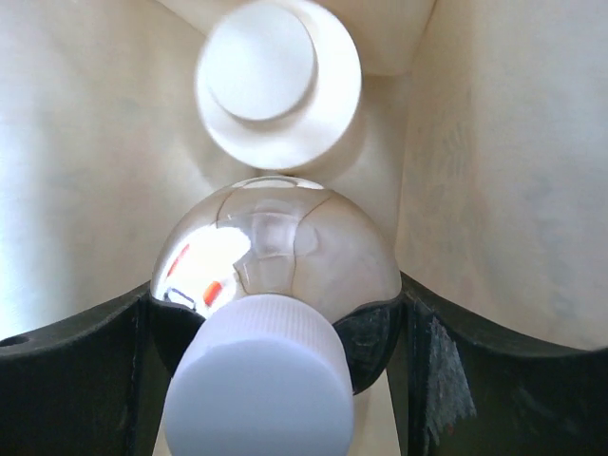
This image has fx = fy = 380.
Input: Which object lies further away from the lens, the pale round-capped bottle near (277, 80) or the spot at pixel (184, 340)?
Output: When the pale round-capped bottle near (277, 80) and the spot at pixel (184, 340) are compared by camera distance, the farther is the pale round-capped bottle near (277, 80).
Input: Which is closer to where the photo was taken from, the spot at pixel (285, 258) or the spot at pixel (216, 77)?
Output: Weighing the spot at pixel (285, 258) against the spot at pixel (216, 77) for camera distance, the nearer is the spot at pixel (285, 258).
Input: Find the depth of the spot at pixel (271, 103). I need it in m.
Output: The distance from the camera to the spot at pixel (271, 103) is 0.128 m.
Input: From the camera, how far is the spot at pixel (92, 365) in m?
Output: The camera's distance to the spot at pixel (92, 365) comes out to 0.073 m.
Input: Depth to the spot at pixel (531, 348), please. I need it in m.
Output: The camera sees the spot at pixel (531, 348) at a depth of 0.068 m.
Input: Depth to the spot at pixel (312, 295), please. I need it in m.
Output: The estimated depth of the spot at pixel (312, 295) from the camera is 0.092 m.
